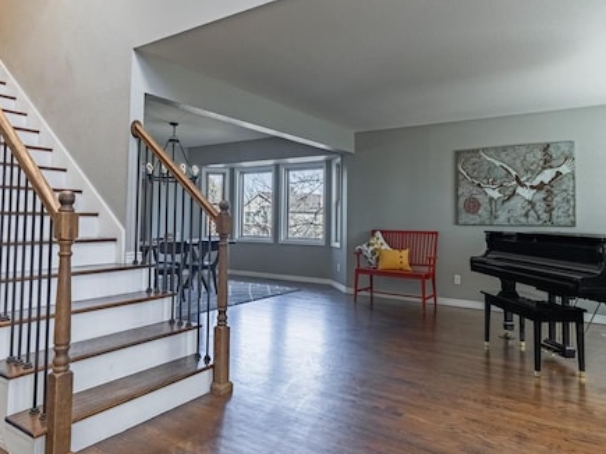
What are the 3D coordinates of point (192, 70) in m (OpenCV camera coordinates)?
(-0.96, -1.36, 3.70)

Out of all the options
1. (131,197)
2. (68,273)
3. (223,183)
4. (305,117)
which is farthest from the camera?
(223,183)

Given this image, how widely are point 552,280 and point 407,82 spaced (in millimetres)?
2094

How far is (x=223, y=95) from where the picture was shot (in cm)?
407

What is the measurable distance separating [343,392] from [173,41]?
2.67 meters

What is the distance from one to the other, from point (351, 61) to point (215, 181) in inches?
219

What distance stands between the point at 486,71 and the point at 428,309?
2816mm

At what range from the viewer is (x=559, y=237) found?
3533mm

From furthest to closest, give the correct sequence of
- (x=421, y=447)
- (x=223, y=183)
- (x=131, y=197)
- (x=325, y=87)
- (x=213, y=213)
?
1. (x=223, y=183)
2. (x=325, y=87)
3. (x=131, y=197)
4. (x=213, y=213)
5. (x=421, y=447)

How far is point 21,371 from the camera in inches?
78.0

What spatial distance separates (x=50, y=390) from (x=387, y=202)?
499cm

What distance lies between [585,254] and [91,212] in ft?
12.3

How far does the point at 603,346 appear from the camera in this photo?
397 cm

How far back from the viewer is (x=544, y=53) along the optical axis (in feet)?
11.0

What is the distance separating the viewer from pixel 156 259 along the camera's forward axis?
3037 mm

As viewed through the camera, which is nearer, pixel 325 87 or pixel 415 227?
pixel 325 87

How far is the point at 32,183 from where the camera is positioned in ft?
6.41

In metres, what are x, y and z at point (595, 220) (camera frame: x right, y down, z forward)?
(3.15, -0.08, 4.88)

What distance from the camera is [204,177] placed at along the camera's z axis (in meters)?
8.60

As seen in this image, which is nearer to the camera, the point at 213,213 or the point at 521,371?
the point at 213,213

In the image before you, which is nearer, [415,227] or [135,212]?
[135,212]

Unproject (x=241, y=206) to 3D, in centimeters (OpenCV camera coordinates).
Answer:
(-118, -40, 831)

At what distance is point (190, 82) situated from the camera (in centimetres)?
373
